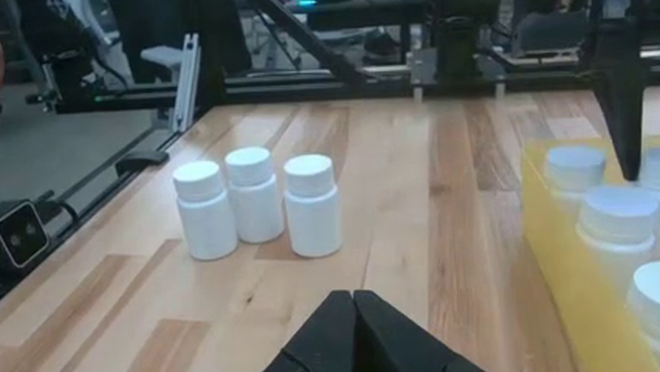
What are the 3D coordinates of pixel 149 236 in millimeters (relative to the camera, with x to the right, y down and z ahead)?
(-160, 45, 435)

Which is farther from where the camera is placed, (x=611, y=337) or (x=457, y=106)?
(x=457, y=106)

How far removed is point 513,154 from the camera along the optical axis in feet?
1.718

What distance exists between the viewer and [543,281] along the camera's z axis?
338 millimetres

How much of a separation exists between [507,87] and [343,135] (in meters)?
0.251

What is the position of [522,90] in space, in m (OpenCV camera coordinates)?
(0.260, -0.127, 0.702)

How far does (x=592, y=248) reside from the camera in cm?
28.3

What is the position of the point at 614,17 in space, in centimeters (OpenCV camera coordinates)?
(16.1, -9.5, 29.9)

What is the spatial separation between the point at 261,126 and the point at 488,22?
1.073 feet

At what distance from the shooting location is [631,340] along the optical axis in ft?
0.667

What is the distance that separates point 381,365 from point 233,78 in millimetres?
774

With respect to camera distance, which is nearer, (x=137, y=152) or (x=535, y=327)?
(x=535, y=327)

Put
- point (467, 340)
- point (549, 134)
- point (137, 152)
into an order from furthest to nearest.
point (137, 152), point (549, 134), point (467, 340)

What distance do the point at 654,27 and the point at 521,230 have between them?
0.164m

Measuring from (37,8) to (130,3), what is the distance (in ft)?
3.967

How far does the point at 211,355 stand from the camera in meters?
0.298

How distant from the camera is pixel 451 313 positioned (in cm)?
31.6

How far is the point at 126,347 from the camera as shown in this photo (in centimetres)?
30.9

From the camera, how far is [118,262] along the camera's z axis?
0.400m

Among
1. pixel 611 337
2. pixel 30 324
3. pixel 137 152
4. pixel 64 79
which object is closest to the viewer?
pixel 611 337

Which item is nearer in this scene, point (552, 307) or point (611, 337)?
point (611, 337)

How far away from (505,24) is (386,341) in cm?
70.8

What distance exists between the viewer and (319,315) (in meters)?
0.090
